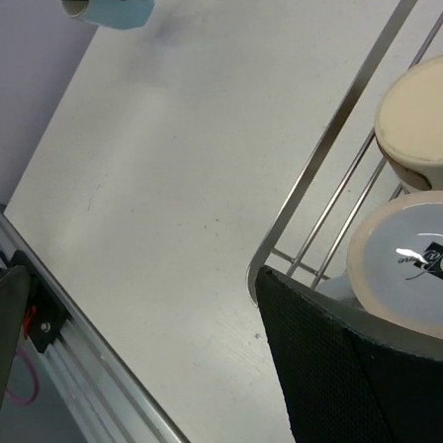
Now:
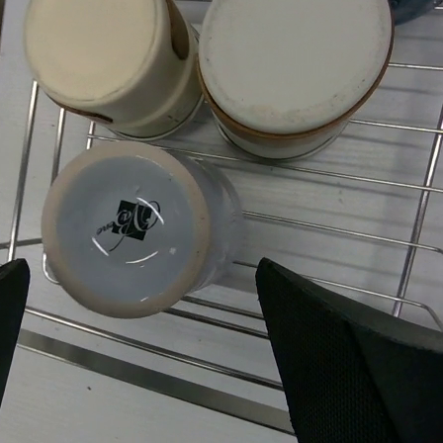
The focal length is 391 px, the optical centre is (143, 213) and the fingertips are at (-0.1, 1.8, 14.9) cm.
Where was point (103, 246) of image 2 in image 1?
[400, 274]
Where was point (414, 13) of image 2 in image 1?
out of view
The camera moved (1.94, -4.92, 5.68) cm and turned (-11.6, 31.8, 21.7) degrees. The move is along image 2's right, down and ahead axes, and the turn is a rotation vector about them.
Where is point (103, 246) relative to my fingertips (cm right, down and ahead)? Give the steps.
Match in image 1: (400, 274)
Lens distortion: small
With the camera's turn undone = (400, 274) rotated by (11.6, -31.8, -21.7) degrees = (147, 145)
Parallax in y = 145 - 246 = -101 px
Pixels from centre = 145 - 213 = -68 px
Depth = (focal length * move down - pixels from centre * move ahead) / parallax = (391 * (-4.92) - (-68) * 5.68) / (-101) = (-1923.72 - (-386.24)) / (-101) = -1537.48 / (-101) = 15.2 cm
Right of the camera = (x - centre x) * depth / focal length = (103 - 143) * 15.2 / 391 = -1.6 cm
Down from the camera = (y - centre y) * depth / focal length = (246 - 213) * 15.2 / 391 = 1.3 cm
From the fingertips = (right, down, depth) - fingertips = (-1.6, 1.3, 15.2) - (-0.1, 1.8, 14.9) = (-1.5, -0.5, 0.3) cm
Between the fingers? yes
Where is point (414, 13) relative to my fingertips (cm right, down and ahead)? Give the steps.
Match in image 1: out of view, so can't triangulate
Depth ~ 18.4 cm
Right of the camera ~ 13.0 cm
Down from the camera ~ -9.6 cm
From the fingertips = (right, down, depth) - fingertips = (13.0, -9.6, 18.4) - (-0.1, 1.8, 14.9) = (13.1, -11.4, 3.5) cm
Between the fingers? no
